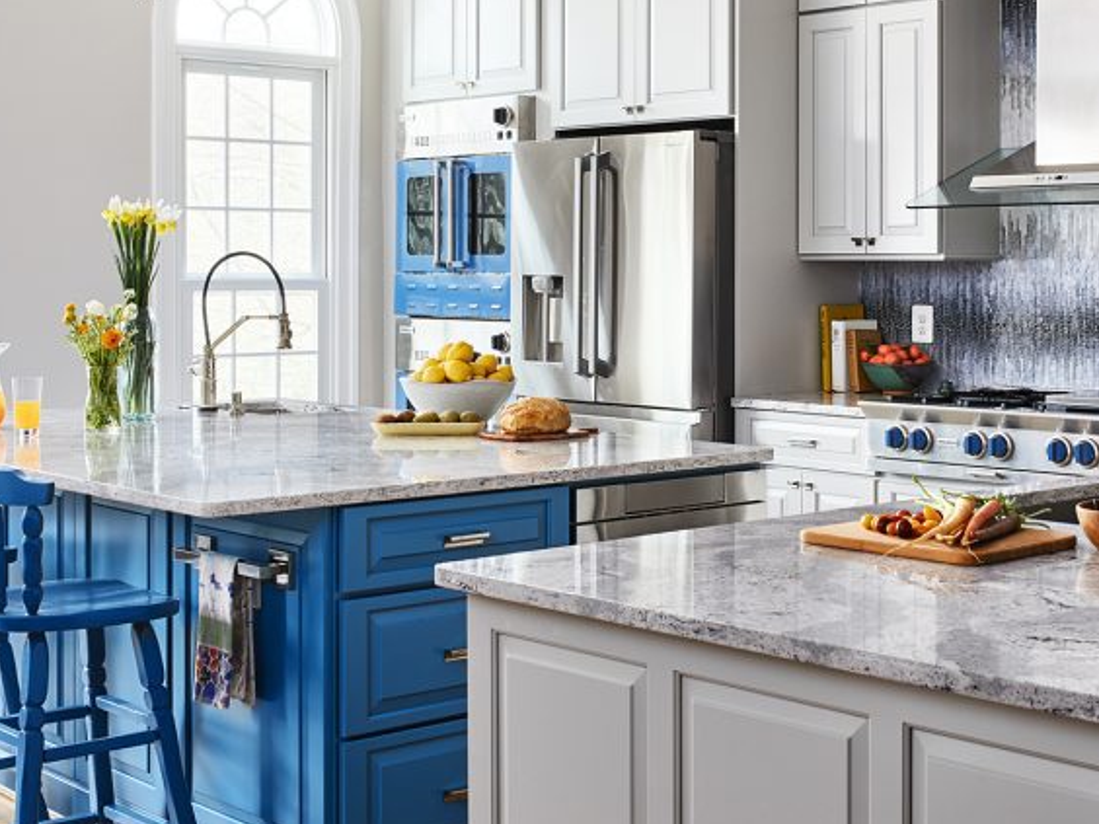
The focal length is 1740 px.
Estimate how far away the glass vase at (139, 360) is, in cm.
489.1
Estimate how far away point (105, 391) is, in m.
4.715
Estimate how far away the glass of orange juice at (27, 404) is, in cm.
465.6
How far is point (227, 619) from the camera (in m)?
3.523
